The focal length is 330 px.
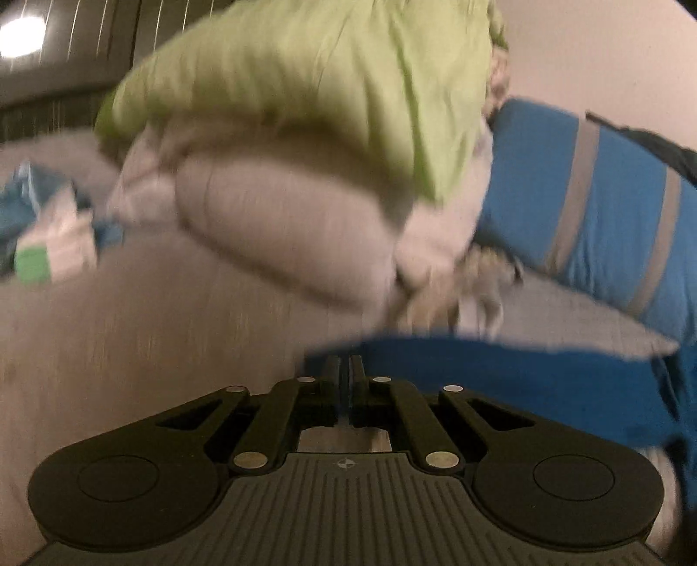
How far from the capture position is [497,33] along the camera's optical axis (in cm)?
47.9

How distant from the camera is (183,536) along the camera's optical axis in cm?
3.6

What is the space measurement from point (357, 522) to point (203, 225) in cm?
47.2

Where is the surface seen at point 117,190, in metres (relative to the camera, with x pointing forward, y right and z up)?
(0.494, -0.445, 0.197)

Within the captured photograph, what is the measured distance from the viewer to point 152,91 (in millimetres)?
313

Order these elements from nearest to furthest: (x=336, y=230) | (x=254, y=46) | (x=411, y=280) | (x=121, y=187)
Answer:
(x=254, y=46) → (x=336, y=230) → (x=411, y=280) → (x=121, y=187)

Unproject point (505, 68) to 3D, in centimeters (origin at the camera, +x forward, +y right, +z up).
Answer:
(45.1, 30.5, 42.6)

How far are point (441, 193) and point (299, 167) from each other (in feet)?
0.486

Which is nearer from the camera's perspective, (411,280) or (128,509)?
(128,509)

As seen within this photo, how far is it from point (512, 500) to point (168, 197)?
57.7cm

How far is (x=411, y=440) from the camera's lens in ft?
0.218

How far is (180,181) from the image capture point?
438 millimetres

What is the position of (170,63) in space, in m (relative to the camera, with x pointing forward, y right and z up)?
(0.283, -0.218, 0.283)

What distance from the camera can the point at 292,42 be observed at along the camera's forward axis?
0.215 meters

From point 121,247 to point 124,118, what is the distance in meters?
0.233

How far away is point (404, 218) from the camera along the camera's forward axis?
338mm

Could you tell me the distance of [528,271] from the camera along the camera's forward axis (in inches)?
20.47

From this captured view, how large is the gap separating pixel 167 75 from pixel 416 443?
0.445 meters

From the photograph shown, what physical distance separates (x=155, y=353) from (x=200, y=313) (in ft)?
0.251

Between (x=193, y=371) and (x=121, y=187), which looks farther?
(x=121, y=187)

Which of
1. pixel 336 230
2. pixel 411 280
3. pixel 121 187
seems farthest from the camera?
pixel 121 187

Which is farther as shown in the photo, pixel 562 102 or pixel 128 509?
pixel 562 102

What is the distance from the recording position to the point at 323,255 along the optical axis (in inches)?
13.59
